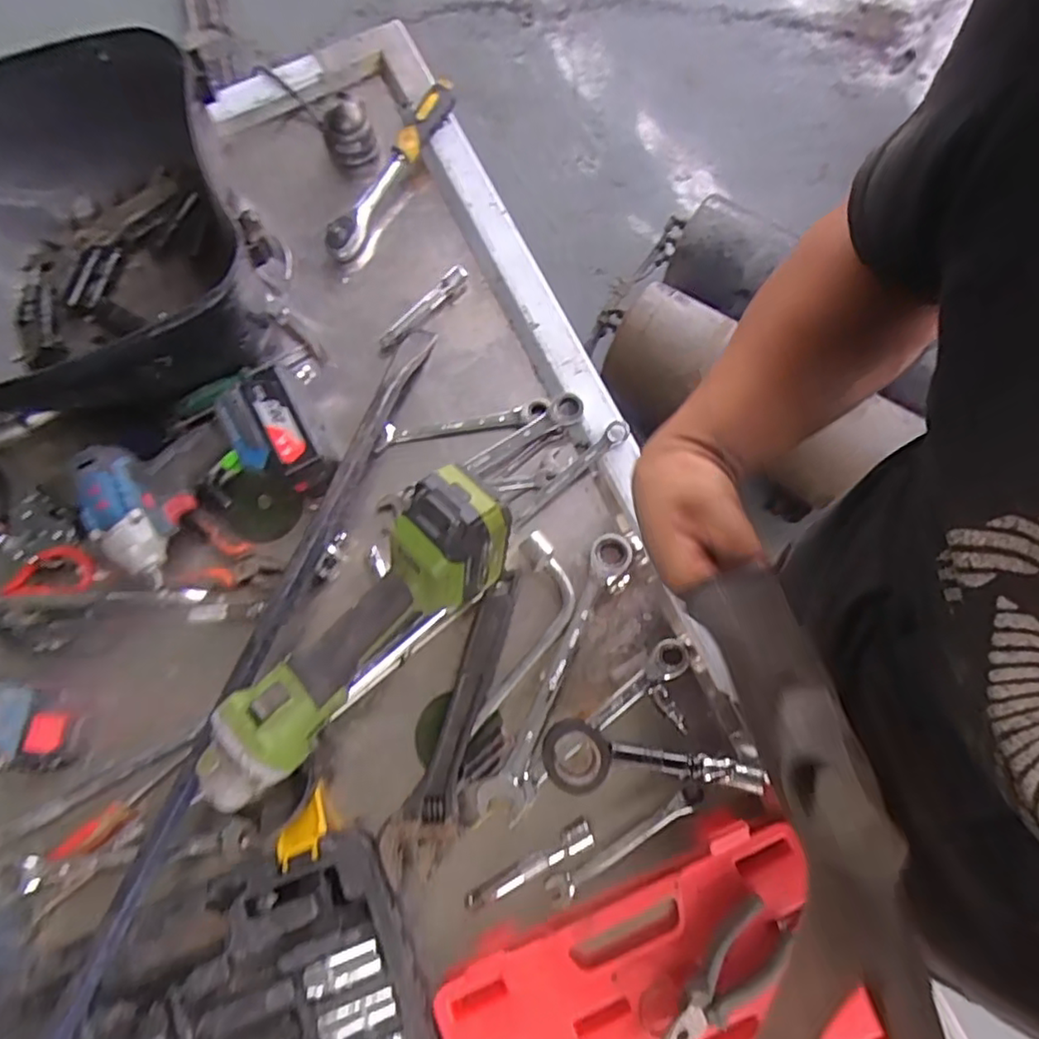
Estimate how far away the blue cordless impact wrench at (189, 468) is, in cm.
59.6
